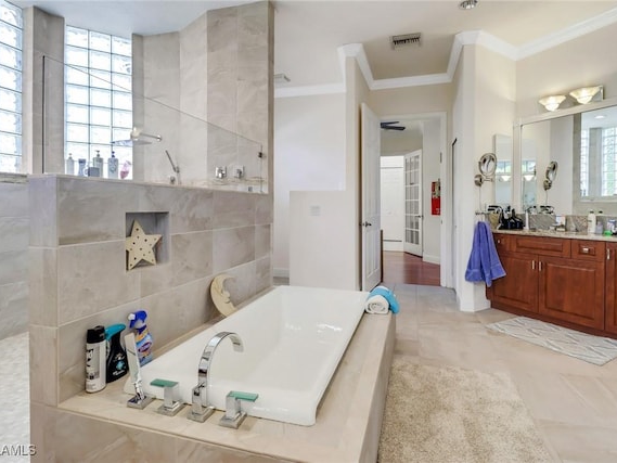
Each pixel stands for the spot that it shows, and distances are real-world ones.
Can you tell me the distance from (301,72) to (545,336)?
391cm

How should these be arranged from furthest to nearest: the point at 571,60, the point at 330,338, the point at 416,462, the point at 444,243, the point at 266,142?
the point at 444,243
the point at 571,60
the point at 266,142
the point at 330,338
the point at 416,462

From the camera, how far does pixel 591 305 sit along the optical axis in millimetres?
2774

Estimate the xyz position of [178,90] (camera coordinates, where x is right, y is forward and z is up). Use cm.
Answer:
(-124, 325, 134)

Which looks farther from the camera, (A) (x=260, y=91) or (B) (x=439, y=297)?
(B) (x=439, y=297)

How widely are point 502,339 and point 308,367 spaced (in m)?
1.73

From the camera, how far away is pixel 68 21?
324cm

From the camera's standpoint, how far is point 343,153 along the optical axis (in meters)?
4.90

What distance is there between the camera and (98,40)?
3.43 m

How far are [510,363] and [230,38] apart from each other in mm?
3336

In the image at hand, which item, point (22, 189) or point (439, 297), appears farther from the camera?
point (439, 297)

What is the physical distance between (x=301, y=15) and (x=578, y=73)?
2739 mm

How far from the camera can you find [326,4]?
2940 millimetres

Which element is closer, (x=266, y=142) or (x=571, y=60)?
(x=266, y=142)

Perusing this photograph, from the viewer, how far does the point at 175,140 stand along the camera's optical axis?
2673 millimetres

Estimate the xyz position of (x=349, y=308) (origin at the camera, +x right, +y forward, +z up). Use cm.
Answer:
(29, 237, -53)

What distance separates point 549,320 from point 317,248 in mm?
2348

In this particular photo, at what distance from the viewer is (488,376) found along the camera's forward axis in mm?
2156

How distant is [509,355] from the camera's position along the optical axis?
2.49 meters

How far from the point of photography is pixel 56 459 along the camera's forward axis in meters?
1.18

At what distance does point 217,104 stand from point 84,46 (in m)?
1.67

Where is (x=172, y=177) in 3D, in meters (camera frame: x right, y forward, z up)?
(-1.01, 2.54, 0.40)

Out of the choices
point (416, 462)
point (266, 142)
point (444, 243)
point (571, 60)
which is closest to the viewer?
point (416, 462)
